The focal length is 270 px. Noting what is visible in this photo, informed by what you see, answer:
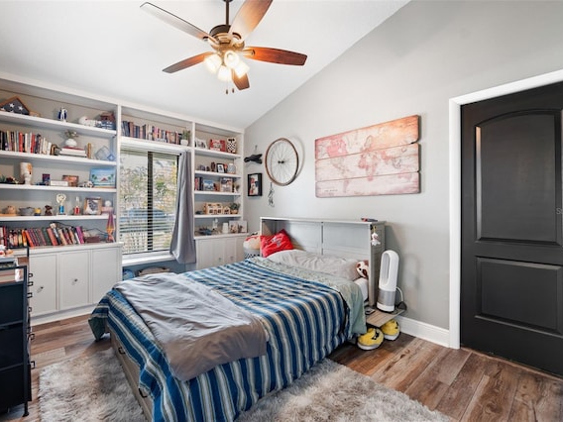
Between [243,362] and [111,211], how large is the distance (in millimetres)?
2866

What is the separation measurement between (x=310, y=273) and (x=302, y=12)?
255cm

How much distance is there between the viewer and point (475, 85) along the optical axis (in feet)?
7.75

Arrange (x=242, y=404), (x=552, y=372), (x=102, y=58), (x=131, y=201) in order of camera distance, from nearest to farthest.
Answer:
(x=242, y=404) < (x=552, y=372) < (x=102, y=58) < (x=131, y=201)

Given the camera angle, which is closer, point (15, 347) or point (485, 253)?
point (15, 347)

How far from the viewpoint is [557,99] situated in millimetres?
2050

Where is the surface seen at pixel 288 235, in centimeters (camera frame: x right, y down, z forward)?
(10, 35, 392)

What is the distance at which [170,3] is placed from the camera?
2316 mm

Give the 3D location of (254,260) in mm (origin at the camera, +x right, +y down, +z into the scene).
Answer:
(-338, 605, 3318)

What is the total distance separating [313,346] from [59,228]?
316 centimetres

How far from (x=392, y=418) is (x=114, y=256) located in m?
3.25

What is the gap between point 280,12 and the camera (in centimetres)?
256

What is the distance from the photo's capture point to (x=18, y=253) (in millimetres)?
2680

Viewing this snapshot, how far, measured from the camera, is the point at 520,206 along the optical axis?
7.26ft

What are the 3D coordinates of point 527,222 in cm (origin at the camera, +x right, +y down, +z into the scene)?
(194, 9, 219)

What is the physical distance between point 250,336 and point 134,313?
2.82 feet

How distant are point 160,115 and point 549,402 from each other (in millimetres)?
4788

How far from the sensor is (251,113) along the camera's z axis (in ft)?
14.0

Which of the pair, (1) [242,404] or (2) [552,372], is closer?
(1) [242,404]

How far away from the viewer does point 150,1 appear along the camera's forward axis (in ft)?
7.63

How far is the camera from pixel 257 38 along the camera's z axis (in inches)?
111

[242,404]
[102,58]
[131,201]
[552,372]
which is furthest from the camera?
[131,201]

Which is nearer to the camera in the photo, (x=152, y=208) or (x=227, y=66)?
(x=227, y=66)
